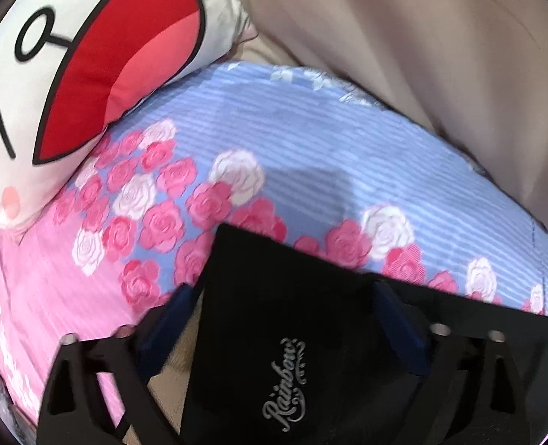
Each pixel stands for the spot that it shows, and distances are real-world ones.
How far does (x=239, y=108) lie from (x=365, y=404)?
0.686 feet

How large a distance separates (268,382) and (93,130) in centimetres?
19.3

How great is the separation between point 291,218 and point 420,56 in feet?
0.416

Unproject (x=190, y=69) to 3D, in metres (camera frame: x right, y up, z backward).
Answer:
(-0.069, 0.123, -0.145)

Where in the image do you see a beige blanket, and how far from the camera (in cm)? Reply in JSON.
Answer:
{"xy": [449, 68], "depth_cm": 7.8}

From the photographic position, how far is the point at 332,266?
11.1 centimetres

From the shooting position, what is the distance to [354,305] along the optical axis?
10.3 cm

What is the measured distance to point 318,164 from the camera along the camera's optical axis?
13.7 centimetres

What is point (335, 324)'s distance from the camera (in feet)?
0.328

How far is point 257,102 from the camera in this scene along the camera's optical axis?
15.9 centimetres

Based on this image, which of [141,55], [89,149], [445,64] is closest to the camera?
[445,64]

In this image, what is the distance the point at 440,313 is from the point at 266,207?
12.1cm

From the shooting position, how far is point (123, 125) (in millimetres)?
162

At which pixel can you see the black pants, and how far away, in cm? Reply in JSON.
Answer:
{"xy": [282, 310], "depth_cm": 10.2}

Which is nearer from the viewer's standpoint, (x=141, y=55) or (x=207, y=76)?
(x=141, y=55)

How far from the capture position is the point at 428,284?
0.107 m

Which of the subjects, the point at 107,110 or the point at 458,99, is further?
the point at 107,110

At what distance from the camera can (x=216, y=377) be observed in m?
0.089

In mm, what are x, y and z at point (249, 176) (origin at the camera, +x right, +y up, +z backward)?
(-15, 28, -135)
